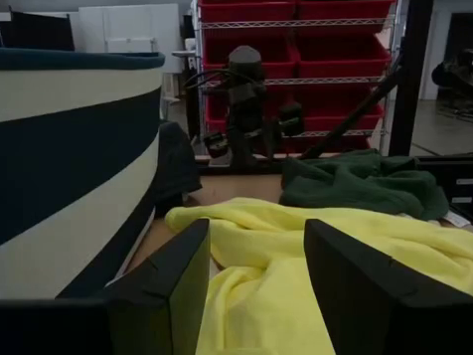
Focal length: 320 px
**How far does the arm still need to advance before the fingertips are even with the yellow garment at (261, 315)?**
88 millimeters.

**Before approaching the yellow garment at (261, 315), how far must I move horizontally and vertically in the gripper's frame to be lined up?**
Right by 11 millimeters, then down by 117 millimeters.

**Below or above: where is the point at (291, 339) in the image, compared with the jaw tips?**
Below.

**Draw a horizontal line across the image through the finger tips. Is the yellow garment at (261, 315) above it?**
No.

